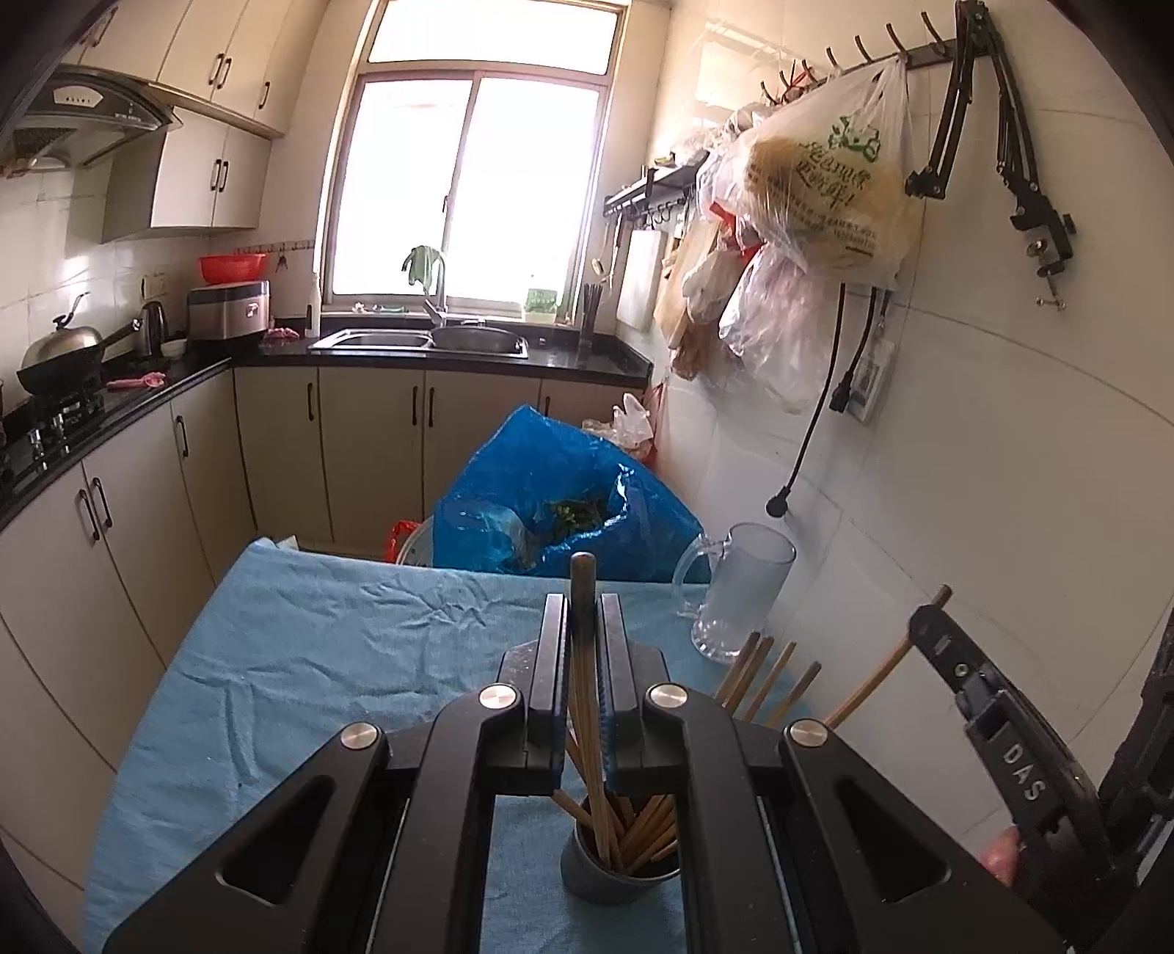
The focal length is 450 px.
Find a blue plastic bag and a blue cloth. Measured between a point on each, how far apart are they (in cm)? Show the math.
Blue plastic bag: at (499, 521), depth ≈ 76.9 cm
Blue cloth: at (303, 643), depth ≈ 39.2 cm
Difference across the image ≈ 18.8 cm
Depth difference = 76.9 - 39.2 = 37.7 cm
Distance = √(difference across the image² + depth difference²) = √(18.8² + 37.7²) = 42.1 cm
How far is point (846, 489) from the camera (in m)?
0.561
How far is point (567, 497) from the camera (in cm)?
84.9
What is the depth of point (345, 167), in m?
1.408
